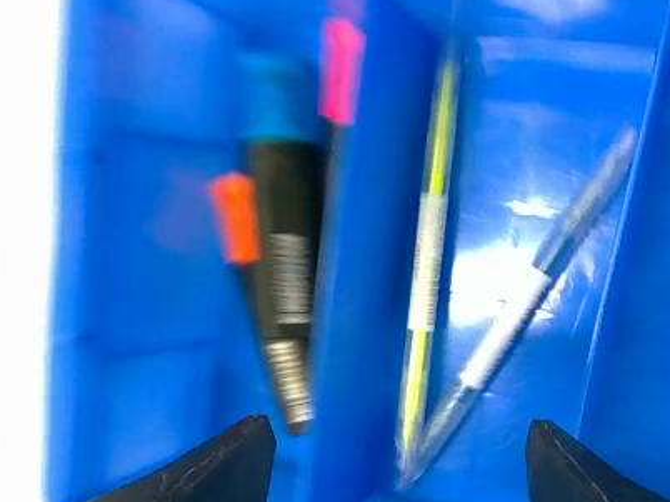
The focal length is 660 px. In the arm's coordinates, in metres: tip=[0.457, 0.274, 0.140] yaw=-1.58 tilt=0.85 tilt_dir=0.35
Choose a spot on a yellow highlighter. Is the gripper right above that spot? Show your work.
Yellow highlighter: at (445, 95)
Spot straight below the gripper: (508, 379)
Error right in the picture ≈ -0.021 m
Error up in the picture ≈ 0.102 m
Picture right, in the arm's axes = (cos(yaw), sin(yaw)) = (cos(-1.58), sin(-1.58)) = (-0.009, -1.000)
Picture up, in the arm's axes = (-sin(yaw), cos(yaw)) = (1.000, -0.009)
Move = error right × picture right + error up × picture up = -0.021 × (-0.009, -1.000) + 0.102 × (1.000, -0.009) = (0.102, 0.020) m
New position = tip + move = (0.457, 0.274) + (0.102, 0.020) = (0.559, 0.294) m
Distance to move = √(0.102² + 0.020²) = 0.104 m
Lined up (within 0.02 m)? 0.104 ≥ 0.02, so no
